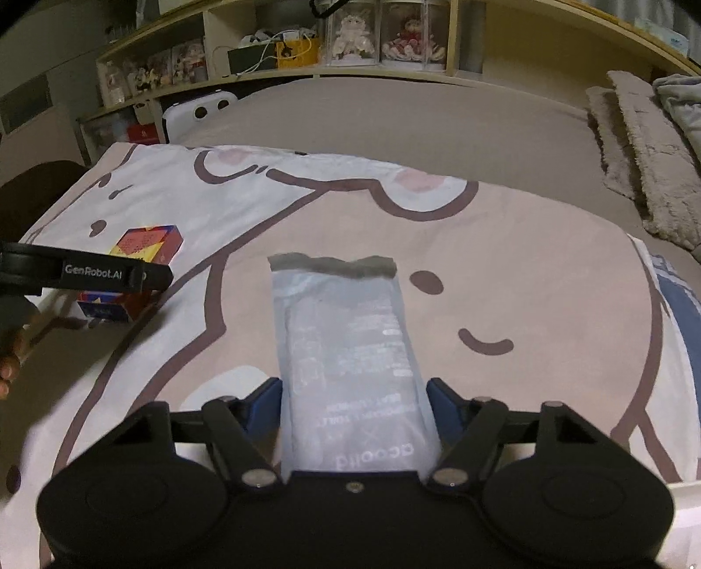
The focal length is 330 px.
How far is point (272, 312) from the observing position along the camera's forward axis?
0.187 m

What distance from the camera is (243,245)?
8.92 inches

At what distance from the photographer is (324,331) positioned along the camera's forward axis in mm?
163

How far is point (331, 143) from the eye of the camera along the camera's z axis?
0.375m

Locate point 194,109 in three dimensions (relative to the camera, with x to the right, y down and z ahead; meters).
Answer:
(-0.443, -0.528, 0.686)

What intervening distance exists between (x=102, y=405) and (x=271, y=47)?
0.988 metres

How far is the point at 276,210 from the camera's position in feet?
0.830

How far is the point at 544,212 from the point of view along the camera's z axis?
0.778 feet

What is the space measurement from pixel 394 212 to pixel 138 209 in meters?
0.253

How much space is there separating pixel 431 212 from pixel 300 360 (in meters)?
0.161

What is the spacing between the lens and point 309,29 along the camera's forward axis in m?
0.721

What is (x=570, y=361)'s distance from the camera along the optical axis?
6.30 inches

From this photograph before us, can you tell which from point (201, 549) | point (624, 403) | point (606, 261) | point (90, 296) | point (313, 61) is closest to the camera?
point (201, 549)

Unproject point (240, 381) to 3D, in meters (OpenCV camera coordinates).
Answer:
(-0.061, 0.040, 0.159)

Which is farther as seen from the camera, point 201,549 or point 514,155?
point 514,155

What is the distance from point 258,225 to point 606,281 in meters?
0.269

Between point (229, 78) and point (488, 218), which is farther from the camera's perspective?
point (229, 78)

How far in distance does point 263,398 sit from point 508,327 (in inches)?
5.61

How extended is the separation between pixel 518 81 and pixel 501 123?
475 millimetres

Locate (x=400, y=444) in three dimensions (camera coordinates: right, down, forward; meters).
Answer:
(0.017, 0.057, 0.123)

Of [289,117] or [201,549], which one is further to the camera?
[289,117]

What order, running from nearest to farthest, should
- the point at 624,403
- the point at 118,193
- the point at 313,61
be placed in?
the point at 624,403, the point at 118,193, the point at 313,61

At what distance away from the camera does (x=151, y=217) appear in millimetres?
258
